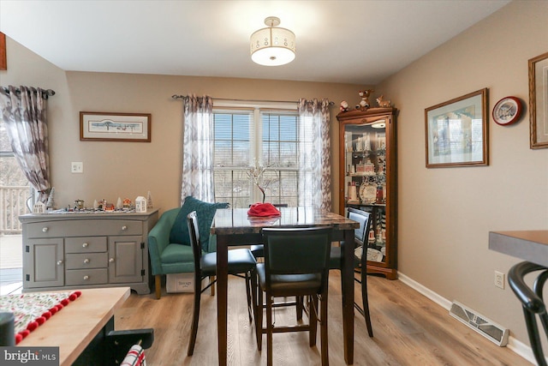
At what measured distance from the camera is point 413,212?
10.1 feet

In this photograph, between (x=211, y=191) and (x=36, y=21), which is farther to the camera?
(x=211, y=191)

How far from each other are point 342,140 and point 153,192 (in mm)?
2476

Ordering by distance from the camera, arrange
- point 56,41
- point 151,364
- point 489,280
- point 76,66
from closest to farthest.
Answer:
1. point 151,364
2. point 489,280
3. point 56,41
4. point 76,66

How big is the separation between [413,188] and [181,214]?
103 inches

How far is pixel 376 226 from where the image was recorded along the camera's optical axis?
3482 millimetres

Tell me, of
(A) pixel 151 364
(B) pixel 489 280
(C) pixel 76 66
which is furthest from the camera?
(C) pixel 76 66

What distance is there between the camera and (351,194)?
11.8ft

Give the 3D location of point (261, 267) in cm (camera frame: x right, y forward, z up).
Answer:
(-8, 181, -55)

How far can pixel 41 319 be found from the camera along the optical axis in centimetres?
68

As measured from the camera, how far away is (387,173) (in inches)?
129

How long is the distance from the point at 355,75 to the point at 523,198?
7.42ft

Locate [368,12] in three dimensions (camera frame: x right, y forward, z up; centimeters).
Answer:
(73, 215, 132)

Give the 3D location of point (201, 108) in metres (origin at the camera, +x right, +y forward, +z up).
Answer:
(-0.89, 3.43, 0.92)

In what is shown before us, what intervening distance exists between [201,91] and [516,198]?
10.8 feet

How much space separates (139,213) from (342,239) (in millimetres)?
2147

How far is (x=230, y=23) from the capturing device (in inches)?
90.4

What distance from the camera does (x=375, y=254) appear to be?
3424mm

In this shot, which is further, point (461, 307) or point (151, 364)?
point (461, 307)

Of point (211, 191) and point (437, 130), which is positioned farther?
point (211, 191)

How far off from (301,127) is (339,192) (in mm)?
989

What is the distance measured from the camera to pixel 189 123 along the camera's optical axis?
338 centimetres

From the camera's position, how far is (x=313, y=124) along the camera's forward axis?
3643mm
